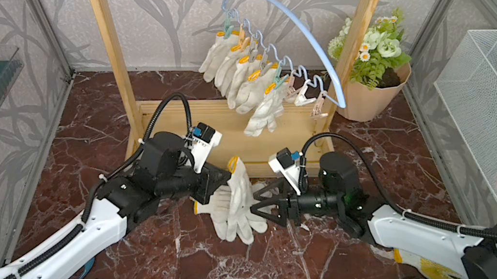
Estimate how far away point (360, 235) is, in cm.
64.6
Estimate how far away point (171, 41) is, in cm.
118.7
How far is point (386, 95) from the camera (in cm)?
98.2
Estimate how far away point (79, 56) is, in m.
1.228
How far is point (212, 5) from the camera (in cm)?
107.9
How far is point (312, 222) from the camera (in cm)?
89.1
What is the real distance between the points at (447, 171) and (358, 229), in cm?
56.8
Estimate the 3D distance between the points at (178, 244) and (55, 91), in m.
0.693
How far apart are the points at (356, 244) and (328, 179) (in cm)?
29.1
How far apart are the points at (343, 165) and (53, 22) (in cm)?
94.4
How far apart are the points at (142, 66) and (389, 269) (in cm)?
95.9
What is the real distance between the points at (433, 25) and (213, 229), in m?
0.896
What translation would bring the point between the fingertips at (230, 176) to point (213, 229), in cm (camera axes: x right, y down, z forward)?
-4.0, 15.4, 11.4
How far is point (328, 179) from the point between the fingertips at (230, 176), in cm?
20.2
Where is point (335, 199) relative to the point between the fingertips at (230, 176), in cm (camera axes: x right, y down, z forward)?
19.9, 2.6, -8.1
